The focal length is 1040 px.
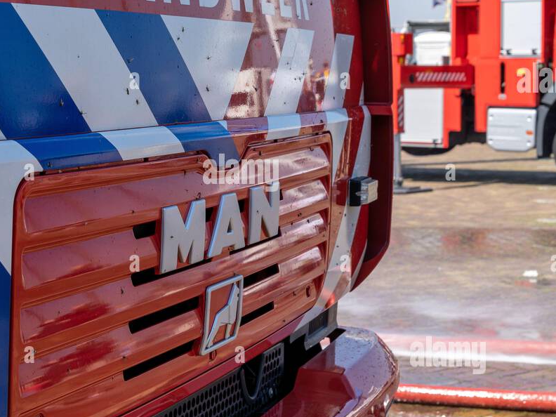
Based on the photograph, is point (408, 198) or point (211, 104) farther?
point (408, 198)

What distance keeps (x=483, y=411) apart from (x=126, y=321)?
3.35 meters

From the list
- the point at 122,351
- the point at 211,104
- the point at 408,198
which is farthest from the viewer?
the point at 408,198

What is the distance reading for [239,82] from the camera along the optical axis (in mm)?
2628

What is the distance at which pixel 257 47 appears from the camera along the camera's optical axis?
2719 mm

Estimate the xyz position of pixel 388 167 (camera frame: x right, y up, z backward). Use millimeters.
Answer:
(378, 140, -3572)

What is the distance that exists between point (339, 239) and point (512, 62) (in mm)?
12353

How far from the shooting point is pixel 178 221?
7.39ft

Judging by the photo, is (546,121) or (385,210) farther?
(546,121)

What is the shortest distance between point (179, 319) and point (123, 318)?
236mm

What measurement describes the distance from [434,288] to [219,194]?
19.2 ft

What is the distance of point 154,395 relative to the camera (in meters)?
2.28

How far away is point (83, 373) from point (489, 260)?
7648mm

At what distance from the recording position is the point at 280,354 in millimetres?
3349

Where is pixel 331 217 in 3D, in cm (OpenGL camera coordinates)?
(17, -3, -323)

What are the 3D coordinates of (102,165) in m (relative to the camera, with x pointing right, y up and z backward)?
(-0.34, 0.08, -2.02)

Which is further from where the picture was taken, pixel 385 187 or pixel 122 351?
pixel 385 187

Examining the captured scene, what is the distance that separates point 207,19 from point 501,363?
13.0 ft

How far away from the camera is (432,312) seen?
7279 millimetres

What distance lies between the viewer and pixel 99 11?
205 centimetres

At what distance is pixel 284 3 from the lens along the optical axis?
2890 mm

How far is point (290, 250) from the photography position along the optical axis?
9.43 feet

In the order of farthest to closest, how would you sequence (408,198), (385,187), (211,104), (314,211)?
(408,198)
(385,187)
(314,211)
(211,104)
